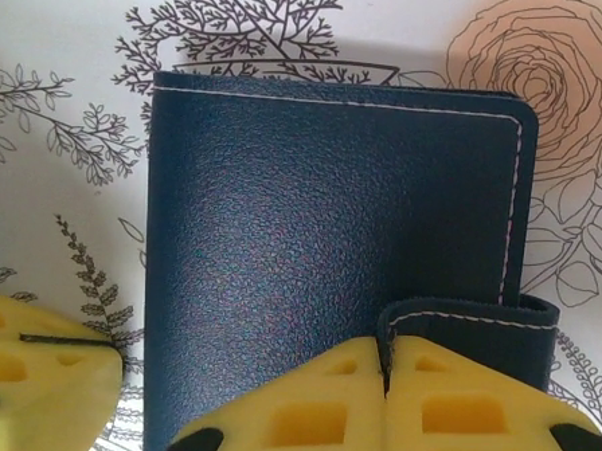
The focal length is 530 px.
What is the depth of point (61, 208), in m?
0.123
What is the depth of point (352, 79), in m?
0.112
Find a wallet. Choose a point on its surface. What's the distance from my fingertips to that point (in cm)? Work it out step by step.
Where the fingertips would meet: at (384, 365), depth ≈ 9.3 cm
Wallet: at (324, 214), depth ≈ 10.1 cm
Forward = object depth − fingertip depth = 10.1 − 9.3 = 0.8 cm
Right of the fingertips ≈ -1.1 cm
Down from the fingertips ≈ -2.6 cm
Distance = √(forward² + right² + down²) = √(0.8² + (-1.1)² + (-2.6)²) = 2.9 cm
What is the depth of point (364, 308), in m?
0.102
